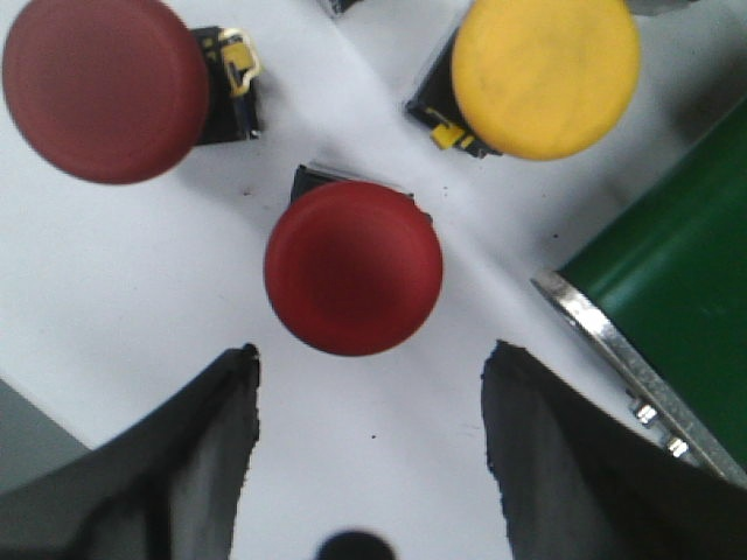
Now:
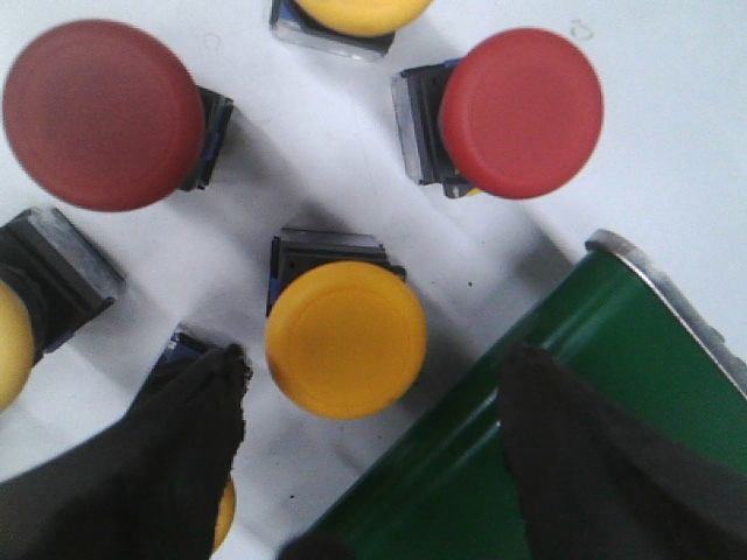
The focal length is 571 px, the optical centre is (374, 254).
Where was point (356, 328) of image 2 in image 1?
out of view
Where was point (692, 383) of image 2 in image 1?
out of view
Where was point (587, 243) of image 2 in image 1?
out of view
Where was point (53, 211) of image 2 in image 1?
out of view
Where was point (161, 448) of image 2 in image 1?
on the gripper
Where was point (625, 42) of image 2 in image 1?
out of view
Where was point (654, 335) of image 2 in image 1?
out of view
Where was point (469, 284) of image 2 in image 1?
out of view
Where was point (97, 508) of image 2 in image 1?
on the gripper
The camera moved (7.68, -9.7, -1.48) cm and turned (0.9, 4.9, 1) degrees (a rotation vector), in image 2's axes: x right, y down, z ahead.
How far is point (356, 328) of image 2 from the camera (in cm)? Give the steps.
In image 1: out of view, so can't triangulate
Depth by eye ~ 13.3 cm
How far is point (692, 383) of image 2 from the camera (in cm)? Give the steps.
In image 1: out of view, so can't triangulate
Depth by eye ~ 15.7 cm
